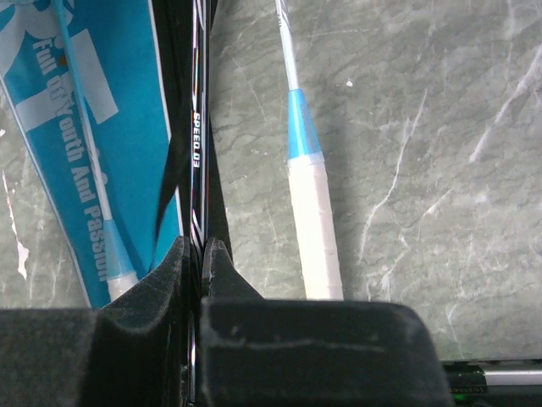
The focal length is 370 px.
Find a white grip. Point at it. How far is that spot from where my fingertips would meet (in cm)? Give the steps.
Where the fingertips would meet: pixel (203, 248), depth ~ 14.9 cm
White grip: pixel (314, 231), depth ~ 26.2 cm
Ahead = object depth - fingertip depth = 26.2 - 14.9 = 11.3 cm
Right of the fingertips ~ 7.5 cm
Down from the fingertips ~ 0.2 cm
Total distance = sqrt(ahead**2 + right**2 + down**2) = sqrt(11.3**2 + 7.5**2 + 0.2**2) = 13.6 cm
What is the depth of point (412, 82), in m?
0.257
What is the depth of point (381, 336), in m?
0.032
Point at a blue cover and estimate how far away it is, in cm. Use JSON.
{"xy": [109, 27], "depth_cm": 30.8}
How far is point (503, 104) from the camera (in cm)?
24.1
